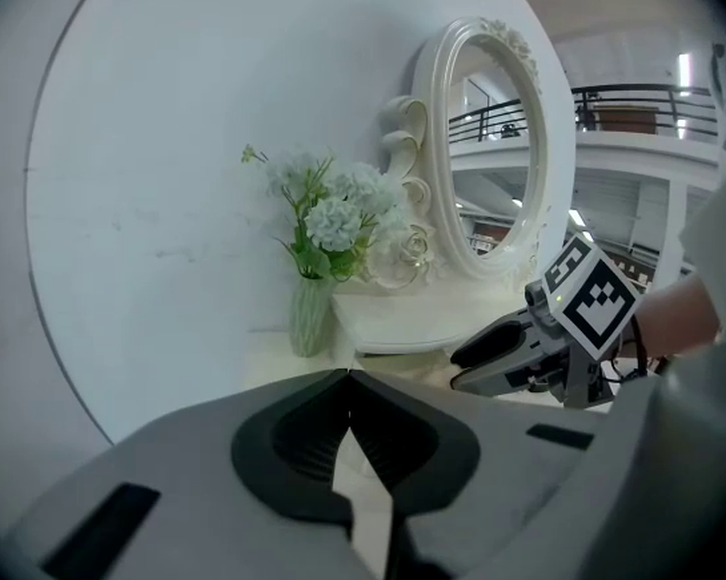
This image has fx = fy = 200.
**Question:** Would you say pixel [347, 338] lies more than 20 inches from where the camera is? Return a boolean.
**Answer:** False

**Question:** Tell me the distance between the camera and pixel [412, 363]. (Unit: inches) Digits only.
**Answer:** 10.6

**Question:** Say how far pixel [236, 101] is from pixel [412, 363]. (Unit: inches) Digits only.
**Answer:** 17.4

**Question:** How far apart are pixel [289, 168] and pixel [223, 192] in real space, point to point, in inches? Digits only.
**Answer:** 6.0

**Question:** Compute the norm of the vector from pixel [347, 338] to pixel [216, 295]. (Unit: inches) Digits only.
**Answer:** 8.6

